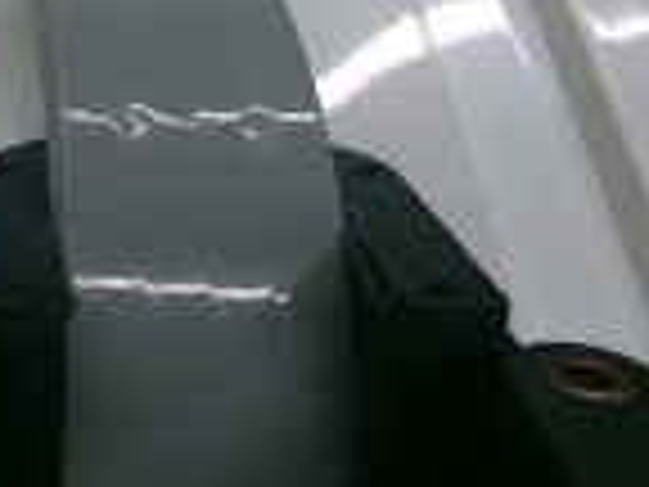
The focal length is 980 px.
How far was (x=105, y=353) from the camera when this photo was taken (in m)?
0.08

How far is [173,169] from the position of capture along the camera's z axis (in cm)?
9.0

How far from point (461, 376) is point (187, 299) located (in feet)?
0.08

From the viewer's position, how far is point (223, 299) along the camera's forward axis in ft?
0.28

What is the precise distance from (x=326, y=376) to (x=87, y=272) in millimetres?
23

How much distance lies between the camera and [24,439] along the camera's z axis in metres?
0.08

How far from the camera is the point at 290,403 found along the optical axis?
3.41 inches

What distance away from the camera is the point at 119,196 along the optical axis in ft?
0.29

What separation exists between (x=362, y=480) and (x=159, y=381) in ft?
0.06

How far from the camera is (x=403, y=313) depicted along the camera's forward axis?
0.08 m

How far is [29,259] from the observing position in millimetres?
82

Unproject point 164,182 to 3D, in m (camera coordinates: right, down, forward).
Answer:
(-0.015, -0.006, 0.089)

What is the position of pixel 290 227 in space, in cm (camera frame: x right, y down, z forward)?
(-0.3, -0.1, 9.1)

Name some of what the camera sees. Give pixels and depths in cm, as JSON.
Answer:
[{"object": "grey handle", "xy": [169, 151], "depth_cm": 9.1}]
